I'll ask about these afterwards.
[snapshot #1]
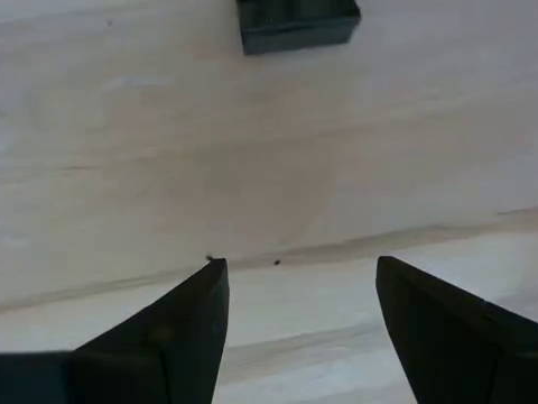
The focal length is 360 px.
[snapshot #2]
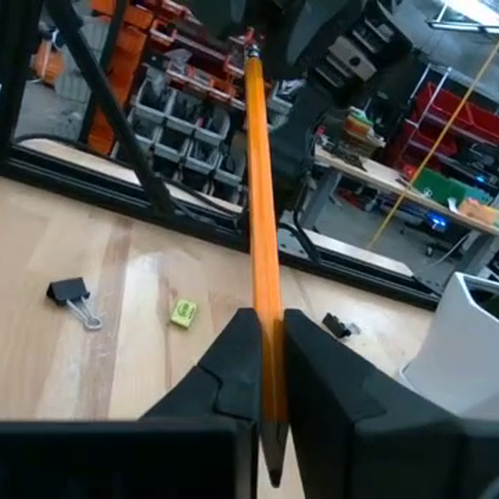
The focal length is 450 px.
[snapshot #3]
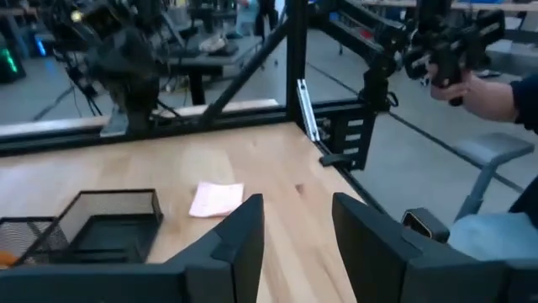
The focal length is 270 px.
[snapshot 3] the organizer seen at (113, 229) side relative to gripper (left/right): left
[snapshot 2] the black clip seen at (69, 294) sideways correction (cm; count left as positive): 14.7
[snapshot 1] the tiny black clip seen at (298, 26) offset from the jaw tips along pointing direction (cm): 1.5
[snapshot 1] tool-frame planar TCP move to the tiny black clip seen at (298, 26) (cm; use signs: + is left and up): 0.2, 6.8
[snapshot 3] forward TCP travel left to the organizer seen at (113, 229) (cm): 21.7
